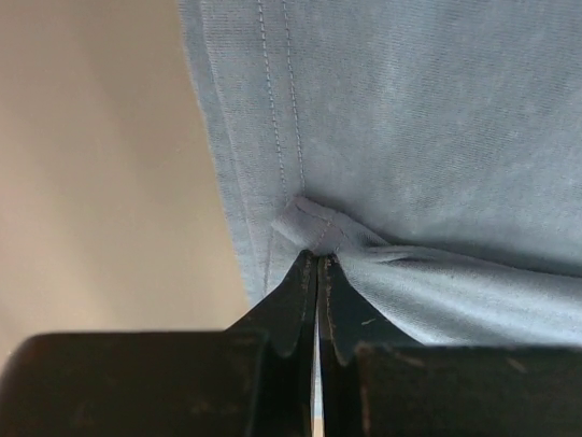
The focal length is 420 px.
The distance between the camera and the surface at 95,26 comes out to 5 in.
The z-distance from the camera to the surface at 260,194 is 6 in.
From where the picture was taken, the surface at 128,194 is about 6 in away.
